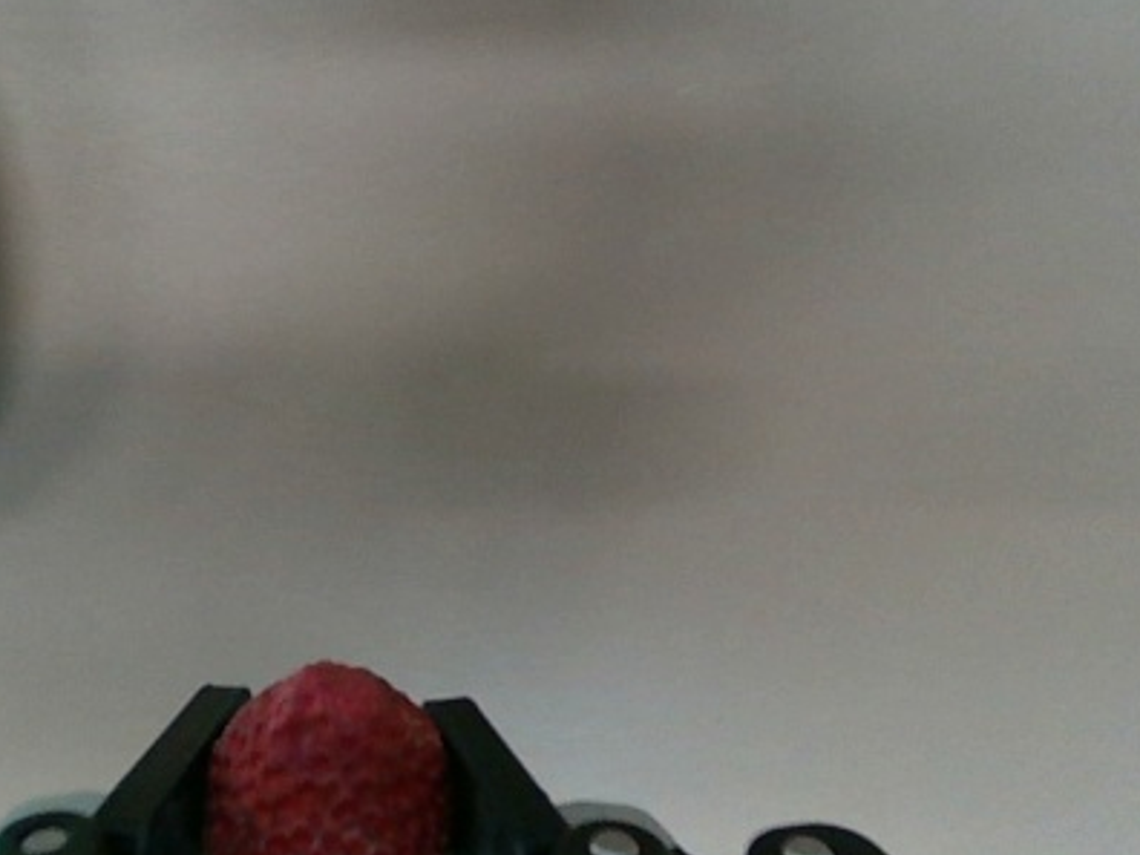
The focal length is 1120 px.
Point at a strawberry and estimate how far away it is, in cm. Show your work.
Location: (329, 770)
Opposite edges: (207, 796), (448, 808)
Apparent span = √((448 − 207)² + (808 − 796)²) = 241 px
Physical span ≈ 3.0 cm
Depth = focal length × physical span / apparent span = 1120 × 3.0 / 241 = 13.9 cm
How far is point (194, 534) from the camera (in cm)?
26.4
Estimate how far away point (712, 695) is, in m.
0.27
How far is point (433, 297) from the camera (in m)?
0.23
